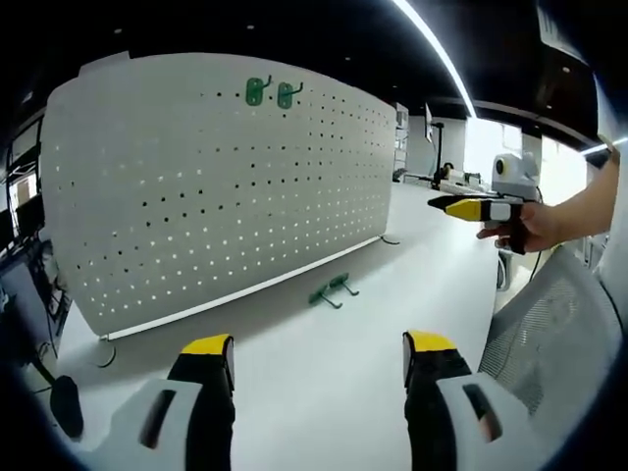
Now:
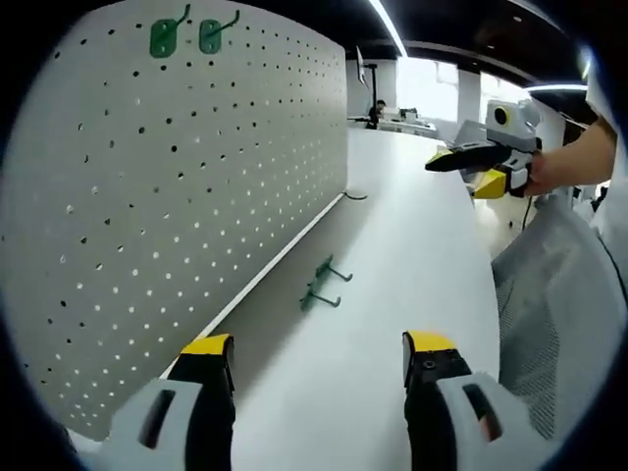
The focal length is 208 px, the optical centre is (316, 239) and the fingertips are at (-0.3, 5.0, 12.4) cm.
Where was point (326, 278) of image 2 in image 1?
[337, 289]
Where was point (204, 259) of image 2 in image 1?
[239, 246]
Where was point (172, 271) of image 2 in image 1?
[211, 244]
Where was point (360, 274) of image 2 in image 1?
[367, 293]
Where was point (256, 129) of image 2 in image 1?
[310, 167]
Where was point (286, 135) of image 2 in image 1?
[333, 176]
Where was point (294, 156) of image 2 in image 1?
[338, 194]
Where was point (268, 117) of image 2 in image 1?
[321, 160]
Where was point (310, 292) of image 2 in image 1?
[320, 292]
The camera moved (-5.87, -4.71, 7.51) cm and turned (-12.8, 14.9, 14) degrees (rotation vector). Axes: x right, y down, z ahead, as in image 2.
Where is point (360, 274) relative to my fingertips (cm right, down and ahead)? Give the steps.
Match in image 1: (367, 293)
Lens distortion: small
Corrected for the turn = (367, 293) rotated by (12.8, -14.9, -14) degrees = (317, 238)
Disparity in x = 317 - 360 = -43 px
Pixels from centre = 317 - 316 = 1 px
Depth = (focal length · move right - pixels from centre · move ahead) / disparity = (208 · (-5.87) - 1 · 7.51) / (-43) = (-1220.96 - 7.51) / (-43) = -1228.47 / (-43) = 28.6 cm
Right of the camera ≈ 6.2 cm
Down from the camera ≈ 4.9 cm
Offset = (right, down, depth) - fingertips = (6.2, 4.9, 28.6) - (-0.3, 5.0, 12.4) = (6.5, -0.1, 16.2) cm
Between the fingers? no
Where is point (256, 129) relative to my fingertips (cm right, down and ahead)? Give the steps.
Match in image 1: (310, 167)
Lens distortion: too large to triangulate
Depth by eye ≈ 21.0 cm
Right of the camera ≈ -6.9 cm
Down from the camera ≈ -12.8 cm
Offset = (right, down, depth) - fingertips = (-6.9, -12.8, 21.0) - (-0.3, 5.0, 12.4) = (-6.6, -17.8, 8.6) cm
Between the fingers? no
